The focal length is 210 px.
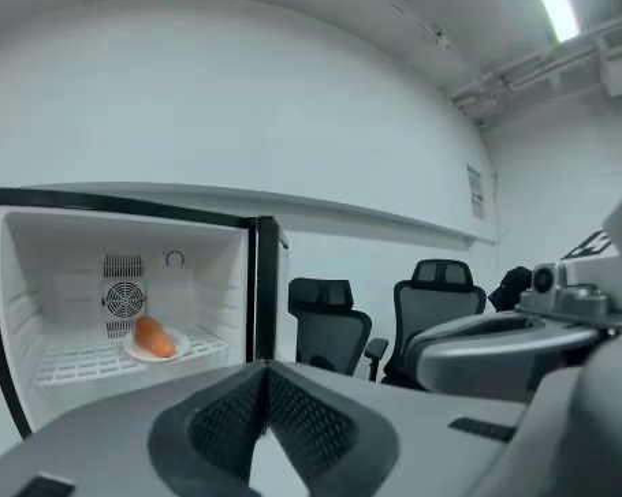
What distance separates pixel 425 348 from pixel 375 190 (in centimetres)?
130.2

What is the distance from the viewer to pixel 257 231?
1.186ft

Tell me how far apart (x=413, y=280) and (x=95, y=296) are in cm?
137.4

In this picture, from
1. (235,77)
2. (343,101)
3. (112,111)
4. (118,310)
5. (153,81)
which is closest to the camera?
(118,310)

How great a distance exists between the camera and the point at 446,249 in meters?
1.912

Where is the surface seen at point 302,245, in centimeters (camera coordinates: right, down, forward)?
(-4.4, -1.9, 114.3)

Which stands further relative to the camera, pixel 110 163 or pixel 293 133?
pixel 293 133

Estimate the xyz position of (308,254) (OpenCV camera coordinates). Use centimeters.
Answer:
(-1.4, 3.4, 115.9)

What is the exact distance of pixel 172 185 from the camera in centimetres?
75.4

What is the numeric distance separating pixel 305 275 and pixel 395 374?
77.5 centimetres

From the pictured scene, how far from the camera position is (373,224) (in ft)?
4.606

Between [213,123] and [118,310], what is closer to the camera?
[118,310]

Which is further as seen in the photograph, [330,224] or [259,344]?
[330,224]

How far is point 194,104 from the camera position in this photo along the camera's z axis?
782 mm

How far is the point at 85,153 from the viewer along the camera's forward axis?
21.11 inches

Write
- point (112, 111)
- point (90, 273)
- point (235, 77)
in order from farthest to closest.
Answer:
point (235, 77) → point (112, 111) → point (90, 273)

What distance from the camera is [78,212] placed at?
0.145m

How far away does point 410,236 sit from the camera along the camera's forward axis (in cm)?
161.1

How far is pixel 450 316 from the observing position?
106.3cm

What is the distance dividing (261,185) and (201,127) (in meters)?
0.403

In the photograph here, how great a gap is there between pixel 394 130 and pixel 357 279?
111.1 cm

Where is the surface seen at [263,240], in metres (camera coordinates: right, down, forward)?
(-0.084, -0.014, 0.358)

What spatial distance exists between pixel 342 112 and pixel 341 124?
0.101 metres
